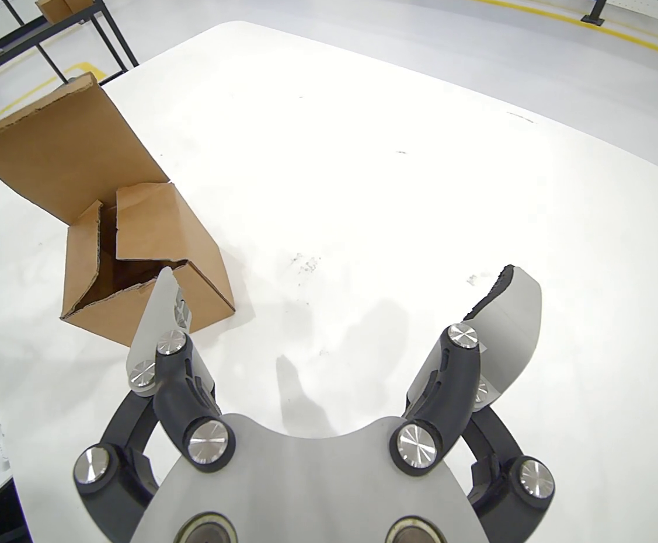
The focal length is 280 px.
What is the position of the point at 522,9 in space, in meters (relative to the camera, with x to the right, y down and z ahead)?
(1.348, -1.813, 1.725)

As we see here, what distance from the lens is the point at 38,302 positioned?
26.8 centimetres

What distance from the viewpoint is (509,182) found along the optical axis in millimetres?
262

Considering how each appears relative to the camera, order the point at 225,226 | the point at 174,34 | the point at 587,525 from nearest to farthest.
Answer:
the point at 587,525 < the point at 225,226 < the point at 174,34

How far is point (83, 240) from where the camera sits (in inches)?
7.05

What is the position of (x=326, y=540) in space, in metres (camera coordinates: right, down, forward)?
(-0.001, 0.047, 0.049)

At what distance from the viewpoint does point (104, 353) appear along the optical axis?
0.233 meters

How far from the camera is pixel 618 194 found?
0.239 m

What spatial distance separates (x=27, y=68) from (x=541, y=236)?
4637 millimetres

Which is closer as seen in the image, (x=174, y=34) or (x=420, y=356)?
(x=420, y=356)

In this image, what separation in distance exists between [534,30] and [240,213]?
2.389 m

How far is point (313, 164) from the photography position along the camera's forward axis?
308 millimetres

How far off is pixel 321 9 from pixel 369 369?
112.33 inches

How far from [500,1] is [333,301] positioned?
282.7 centimetres

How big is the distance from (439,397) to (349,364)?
0.144 metres

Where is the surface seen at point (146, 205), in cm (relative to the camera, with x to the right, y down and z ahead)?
(-12.4, -4.2, 18.3)

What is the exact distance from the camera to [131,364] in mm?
85

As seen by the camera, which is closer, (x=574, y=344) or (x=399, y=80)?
(x=574, y=344)

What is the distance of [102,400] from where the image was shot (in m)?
0.215

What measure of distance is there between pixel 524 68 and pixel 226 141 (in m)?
1.838

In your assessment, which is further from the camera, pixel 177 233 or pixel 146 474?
pixel 177 233

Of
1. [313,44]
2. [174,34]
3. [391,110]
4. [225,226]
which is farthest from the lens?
[174,34]

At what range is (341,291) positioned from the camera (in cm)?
23.3
